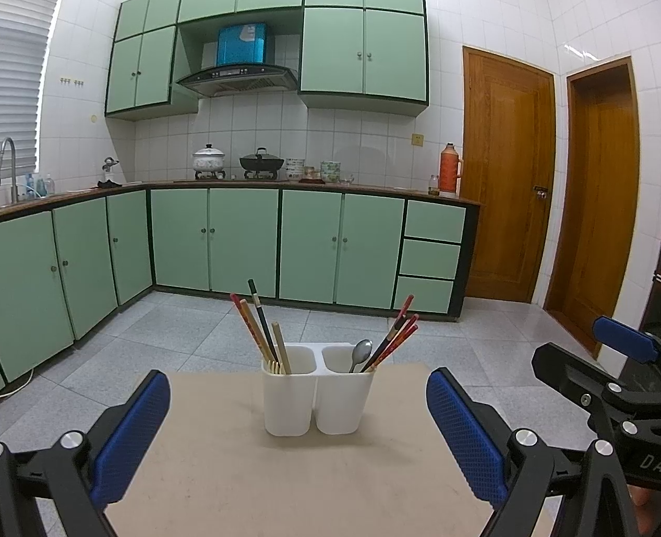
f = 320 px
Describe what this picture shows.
A kitchen with green cabinets and wooden doors, seen past black and blue grippers, with a white holder of chopsticks and a spoon on a beige table.

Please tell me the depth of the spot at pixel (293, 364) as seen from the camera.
I'd say 43 cm.

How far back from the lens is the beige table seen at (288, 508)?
Its depth is about 30 cm.

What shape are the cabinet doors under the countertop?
The cabinet doors are rectangular.

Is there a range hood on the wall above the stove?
Yes, a dark range hood is mounted above the stove.

